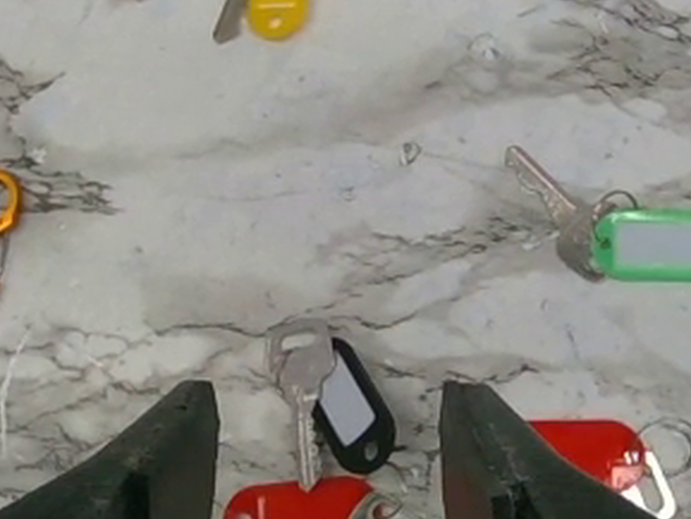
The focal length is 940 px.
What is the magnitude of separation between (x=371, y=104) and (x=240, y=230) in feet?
0.20

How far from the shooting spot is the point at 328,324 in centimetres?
30.4

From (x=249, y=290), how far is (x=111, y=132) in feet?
0.26

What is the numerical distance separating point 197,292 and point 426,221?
7.9 centimetres

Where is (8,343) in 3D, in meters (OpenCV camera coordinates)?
(-0.113, 0.028, 0.319)

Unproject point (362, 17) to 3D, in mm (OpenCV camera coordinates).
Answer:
(6, -84, 332)

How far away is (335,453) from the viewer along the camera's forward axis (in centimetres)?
27.9

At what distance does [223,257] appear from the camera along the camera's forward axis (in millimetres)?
315

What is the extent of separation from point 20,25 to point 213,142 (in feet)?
0.30

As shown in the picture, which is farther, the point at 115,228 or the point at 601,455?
the point at 115,228

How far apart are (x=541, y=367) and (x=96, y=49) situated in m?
0.19

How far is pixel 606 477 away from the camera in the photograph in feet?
0.90

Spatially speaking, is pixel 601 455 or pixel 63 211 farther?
pixel 63 211

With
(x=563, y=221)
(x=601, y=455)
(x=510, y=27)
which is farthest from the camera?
(x=510, y=27)

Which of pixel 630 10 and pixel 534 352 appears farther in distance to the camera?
pixel 630 10

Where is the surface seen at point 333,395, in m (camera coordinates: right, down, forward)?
(-0.004, 0.042, 0.288)

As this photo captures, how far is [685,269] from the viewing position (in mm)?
291

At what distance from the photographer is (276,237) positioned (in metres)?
0.31

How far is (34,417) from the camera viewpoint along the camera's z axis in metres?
0.31

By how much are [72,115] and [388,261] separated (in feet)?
0.41

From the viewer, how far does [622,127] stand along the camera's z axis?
30.7cm

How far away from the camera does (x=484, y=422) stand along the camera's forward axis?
0.398 feet

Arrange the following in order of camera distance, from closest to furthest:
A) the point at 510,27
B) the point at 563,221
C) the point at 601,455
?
the point at 601,455 < the point at 563,221 < the point at 510,27
